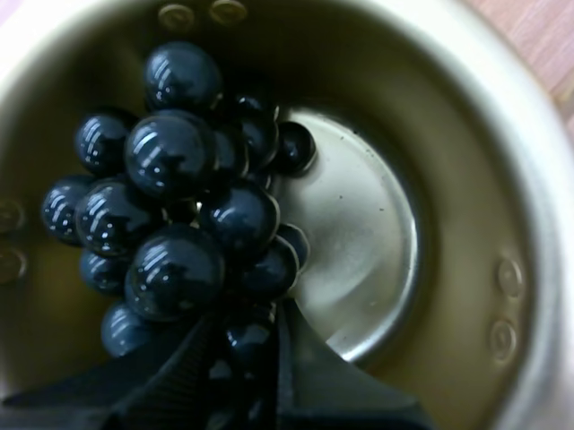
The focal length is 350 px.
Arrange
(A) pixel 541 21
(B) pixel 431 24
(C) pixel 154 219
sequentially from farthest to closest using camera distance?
1. (A) pixel 541 21
2. (C) pixel 154 219
3. (B) pixel 431 24

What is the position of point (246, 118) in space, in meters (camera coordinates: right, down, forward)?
(-0.013, -0.031, 0.108)

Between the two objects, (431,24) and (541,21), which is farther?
(541,21)

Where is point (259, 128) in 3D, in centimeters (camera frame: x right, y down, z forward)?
(-0.9, -2.8, 10.8)

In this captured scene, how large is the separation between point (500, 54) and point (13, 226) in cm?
13.4

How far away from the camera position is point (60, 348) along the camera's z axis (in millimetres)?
116

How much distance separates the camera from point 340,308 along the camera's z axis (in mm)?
143

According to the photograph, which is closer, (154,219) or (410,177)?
(154,219)

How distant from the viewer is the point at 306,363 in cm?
7.0

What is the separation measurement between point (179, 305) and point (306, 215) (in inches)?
2.78

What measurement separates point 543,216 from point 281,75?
0.086 m

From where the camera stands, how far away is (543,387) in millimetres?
69

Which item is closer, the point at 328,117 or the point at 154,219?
the point at 154,219

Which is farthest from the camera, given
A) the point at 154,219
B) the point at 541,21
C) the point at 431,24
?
the point at 541,21

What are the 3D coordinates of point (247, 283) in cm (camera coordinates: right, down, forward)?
(-1.2, 1.9, 10.1)

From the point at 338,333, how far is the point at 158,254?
89 millimetres

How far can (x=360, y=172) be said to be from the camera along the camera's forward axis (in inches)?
5.43

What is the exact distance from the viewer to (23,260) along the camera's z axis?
0.108 metres

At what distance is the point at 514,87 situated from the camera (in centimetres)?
6.7

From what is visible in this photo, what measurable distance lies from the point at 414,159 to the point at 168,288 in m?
0.090

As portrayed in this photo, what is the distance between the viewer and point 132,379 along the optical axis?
6.1 cm

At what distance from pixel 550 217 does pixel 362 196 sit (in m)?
0.076

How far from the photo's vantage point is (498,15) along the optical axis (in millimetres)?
130
